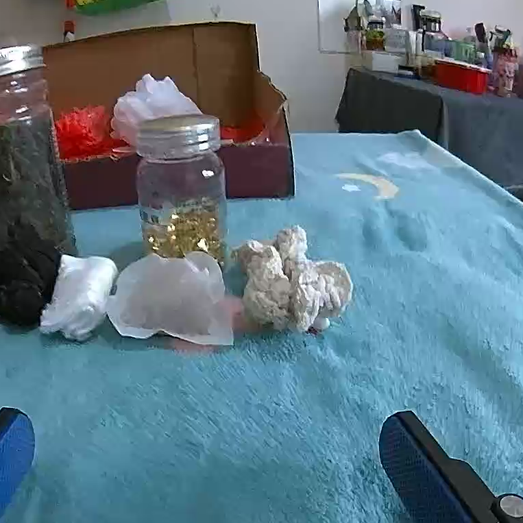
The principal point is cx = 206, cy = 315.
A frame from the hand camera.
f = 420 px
Give three numbers, x, y, z, in inches: the position of the white fluffy wad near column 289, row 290 relative to the camera, with axes x right, y down, z forward. 1.2, 0.0, 5.9
Write the position of the white pouch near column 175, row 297 relative to the camera as x, y, z, in inches, using the axes x right, y down, z forward. -0.5, 0.1, 6.9
